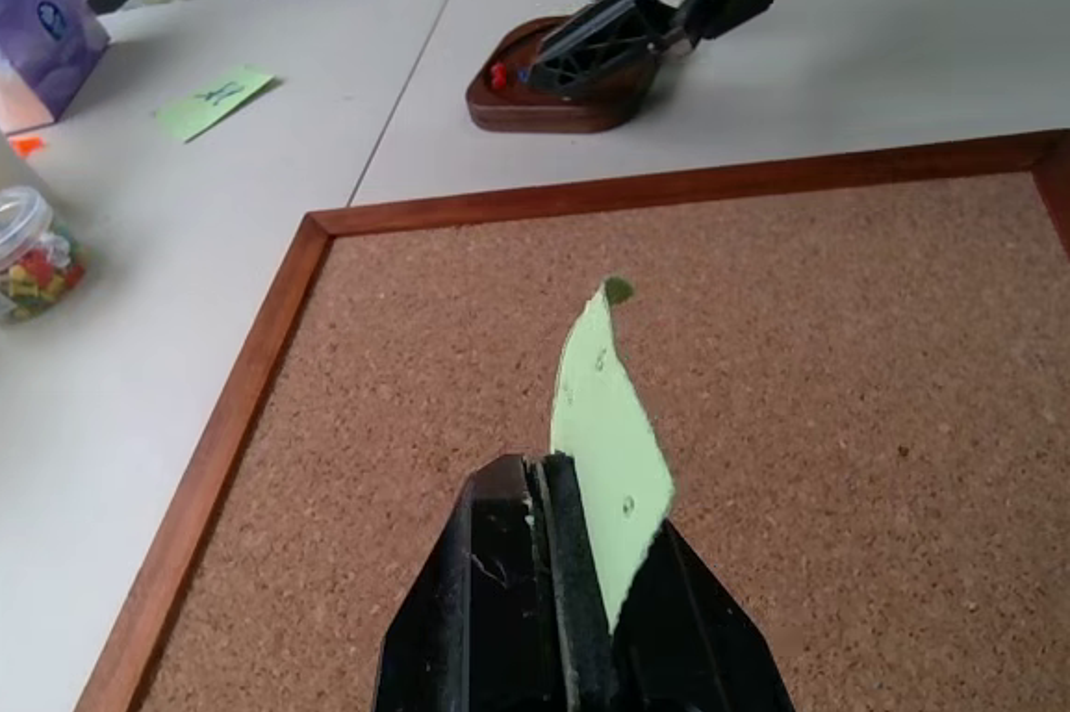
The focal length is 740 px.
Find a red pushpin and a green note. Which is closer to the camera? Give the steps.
Red pushpin: pixel (499, 76), depth ≈ 35.8 cm
Green note: pixel (186, 117), depth ≈ 47.1 cm
Comparison: 35.8 < 47.1
Closer to the camera: red pushpin
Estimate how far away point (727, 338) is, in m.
0.232
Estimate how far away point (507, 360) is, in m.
0.249
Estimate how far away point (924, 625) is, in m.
0.165
